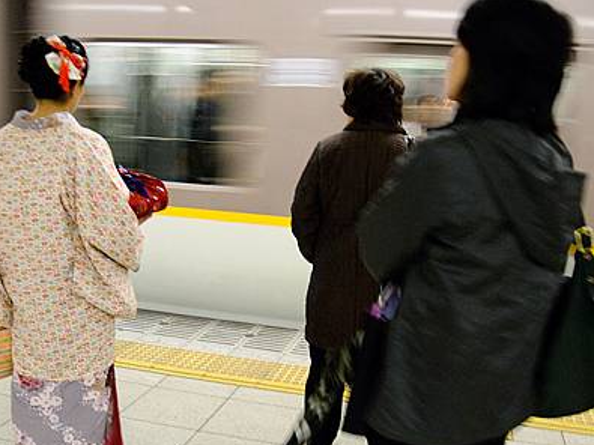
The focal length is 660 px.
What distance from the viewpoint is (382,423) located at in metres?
1.39

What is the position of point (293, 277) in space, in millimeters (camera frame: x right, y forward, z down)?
(-19, 4184, 349)

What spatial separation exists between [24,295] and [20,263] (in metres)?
0.11

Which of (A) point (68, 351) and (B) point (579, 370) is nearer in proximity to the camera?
(B) point (579, 370)

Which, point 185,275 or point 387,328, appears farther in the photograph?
point 185,275

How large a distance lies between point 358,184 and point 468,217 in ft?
3.55

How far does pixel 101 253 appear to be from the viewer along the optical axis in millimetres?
2144

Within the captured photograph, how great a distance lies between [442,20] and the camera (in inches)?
148

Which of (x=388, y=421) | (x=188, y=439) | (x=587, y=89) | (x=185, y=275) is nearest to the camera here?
(x=388, y=421)

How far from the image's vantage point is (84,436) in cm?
231

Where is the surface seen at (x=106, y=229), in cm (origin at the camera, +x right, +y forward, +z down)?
(-61, 211, 2)

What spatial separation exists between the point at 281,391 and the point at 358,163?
161 centimetres

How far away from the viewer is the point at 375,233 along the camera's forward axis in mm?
1378

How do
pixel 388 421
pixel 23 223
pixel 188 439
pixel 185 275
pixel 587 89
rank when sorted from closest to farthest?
pixel 388 421, pixel 23 223, pixel 188 439, pixel 587 89, pixel 185 275

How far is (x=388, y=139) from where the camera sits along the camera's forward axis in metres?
2.36

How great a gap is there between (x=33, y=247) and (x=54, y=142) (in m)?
0.34

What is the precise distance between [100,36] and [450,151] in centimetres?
359

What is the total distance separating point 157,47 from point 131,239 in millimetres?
2417

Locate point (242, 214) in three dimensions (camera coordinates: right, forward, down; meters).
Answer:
(-0.34, 4.16, -0.05)

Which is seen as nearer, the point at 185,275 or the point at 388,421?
the point at 388,421

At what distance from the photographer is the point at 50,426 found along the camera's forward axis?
7.43ft

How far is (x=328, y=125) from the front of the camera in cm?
396

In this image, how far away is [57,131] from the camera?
210 centimetres
